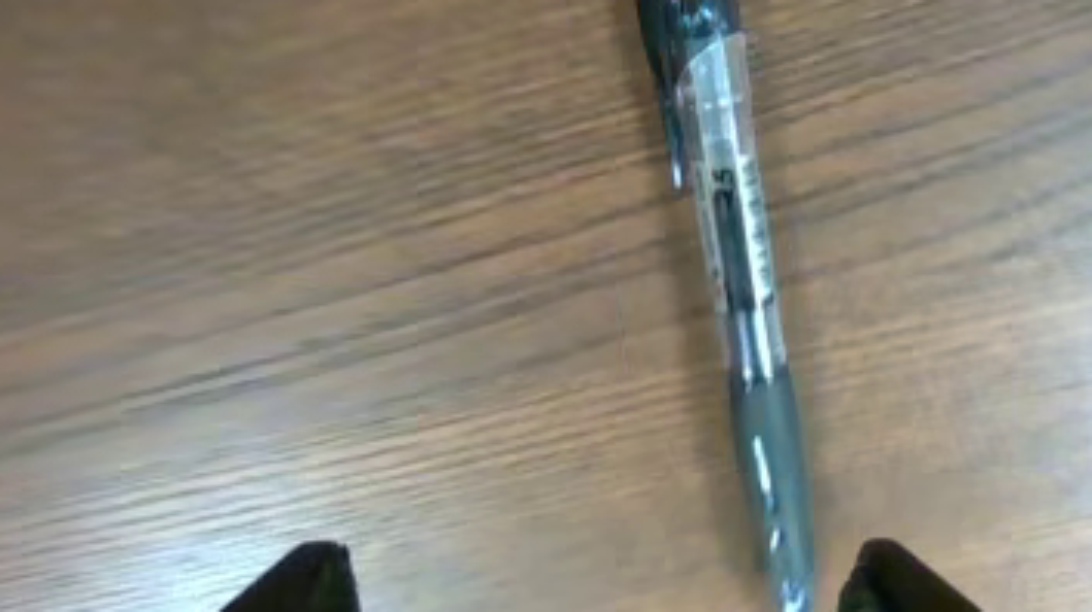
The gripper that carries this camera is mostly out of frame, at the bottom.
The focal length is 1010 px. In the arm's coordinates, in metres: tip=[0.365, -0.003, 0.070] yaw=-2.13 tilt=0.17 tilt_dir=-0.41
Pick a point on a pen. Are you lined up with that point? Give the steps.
Pen: pixel (688, 4)
Spot straight below the gripper: (625, 306)
Gap right in the picture ≈ 0.009 m
Gap up in the picture ≈ 0.050 m
Picture right, in the arm's axes = (cos(yaw), sin(yaw)) = (cos(-2.13), sin(-2.13)) = (-0.531, -0.848)
Picture up, in the arm's axes = (-sin(yaw), cos(yaw)) = (0.848, -0.531)
Move = gap right × picture right + gap up × picture up = 0.009 × (-0.531, -0.848) + 0.050 × (0.848, -0.531) = (0.038, -0.034) m
Goal = tip + move = (0.365, -0.003) + (0.038, -0.034) = (0.403, -0.037) m
Distance to move = √(0.038² + (-0.034)²) = 0.051 m
Lined up (within 0.02 m)? 0.051 ≥ 0.02, so no
